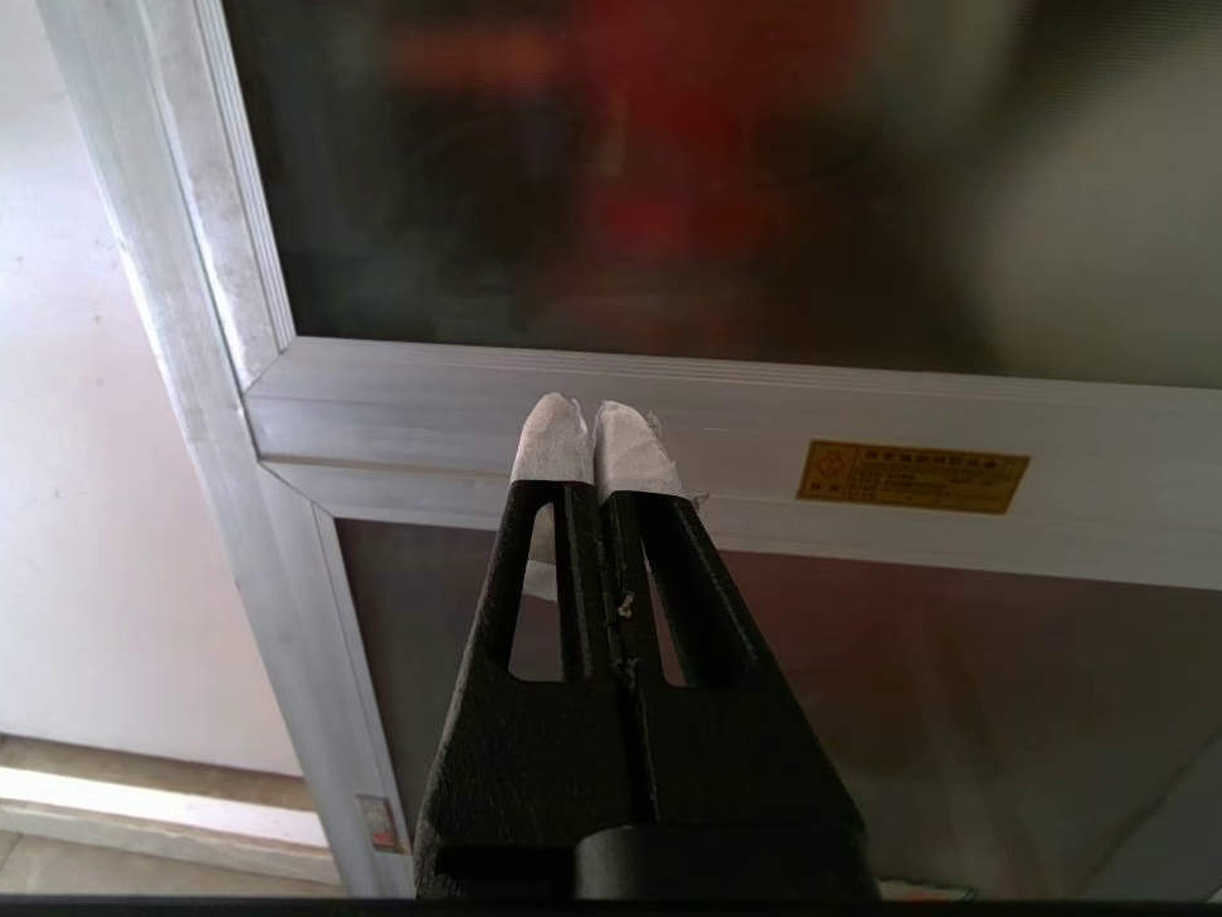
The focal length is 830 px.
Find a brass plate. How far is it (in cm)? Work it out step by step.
Location: (913, 476)
Opposite edges: (804, 469), (1018, 485)
Apparent size = sqrt((1018 - 804)^2 + (485 - 469)^2) = 215 px
Actual size: about 8.5 cm
Distance from the camera = focal length * actual size / apparent size = 830 * 8.5 / 215 = 32.8 cm
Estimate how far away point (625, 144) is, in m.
0.289
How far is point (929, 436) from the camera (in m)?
0.328
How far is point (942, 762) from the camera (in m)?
0.466
